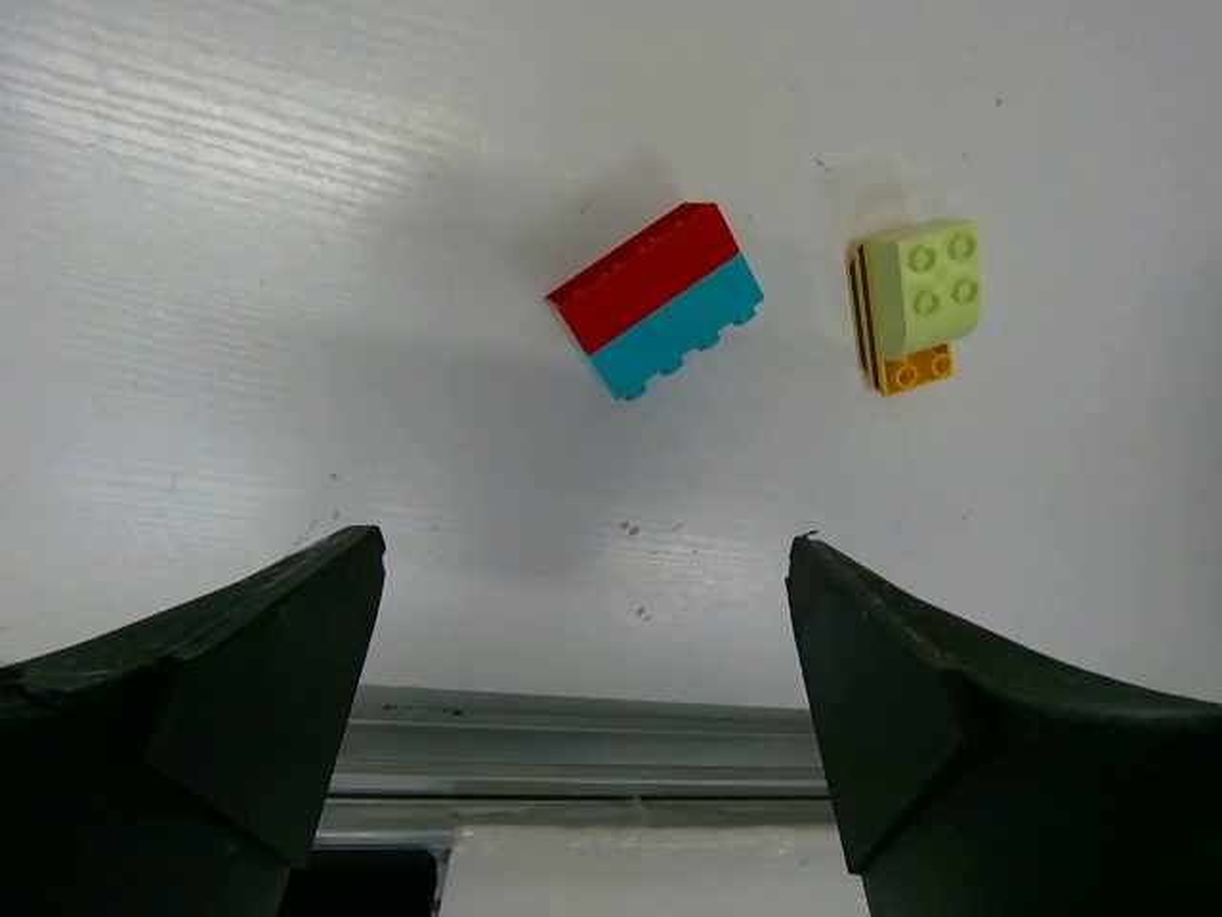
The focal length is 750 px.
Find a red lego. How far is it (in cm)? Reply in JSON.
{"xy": [690, 243], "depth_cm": 25.0}
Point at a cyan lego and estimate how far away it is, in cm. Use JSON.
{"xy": [690, 323], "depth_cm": 25.8}
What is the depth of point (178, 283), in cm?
24.5
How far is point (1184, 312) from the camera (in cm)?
34.5
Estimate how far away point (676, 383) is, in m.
0.30
